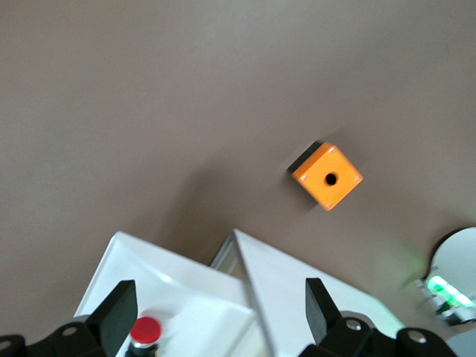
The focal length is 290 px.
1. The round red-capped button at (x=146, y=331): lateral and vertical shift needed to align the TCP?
Left: 99 mm, down: 141 mm.
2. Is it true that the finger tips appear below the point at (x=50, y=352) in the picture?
No.
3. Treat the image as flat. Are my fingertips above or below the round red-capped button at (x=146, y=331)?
Above.
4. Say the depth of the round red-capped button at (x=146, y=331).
341 mm.
